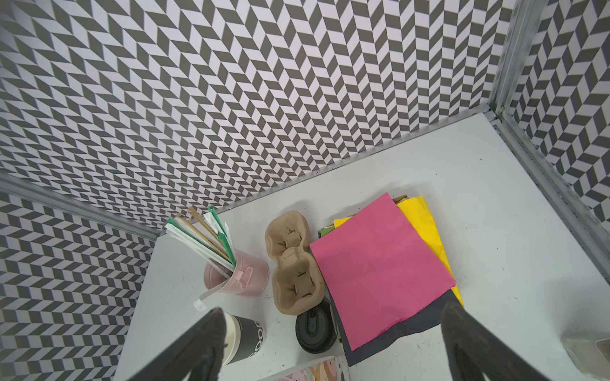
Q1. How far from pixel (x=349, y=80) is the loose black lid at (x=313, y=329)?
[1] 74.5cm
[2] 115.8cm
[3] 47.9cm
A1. [3] 47.9cm

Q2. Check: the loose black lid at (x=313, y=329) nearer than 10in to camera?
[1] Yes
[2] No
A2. [2] No

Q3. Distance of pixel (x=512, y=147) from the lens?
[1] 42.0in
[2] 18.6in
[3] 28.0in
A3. [2] 18.6in

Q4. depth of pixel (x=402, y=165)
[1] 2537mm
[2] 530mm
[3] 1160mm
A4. [2] 530mm

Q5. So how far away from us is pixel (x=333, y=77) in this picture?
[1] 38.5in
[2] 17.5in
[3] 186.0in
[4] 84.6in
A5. [2] 17.5in

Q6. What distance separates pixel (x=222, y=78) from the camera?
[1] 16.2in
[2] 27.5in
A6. [1] 16.2in

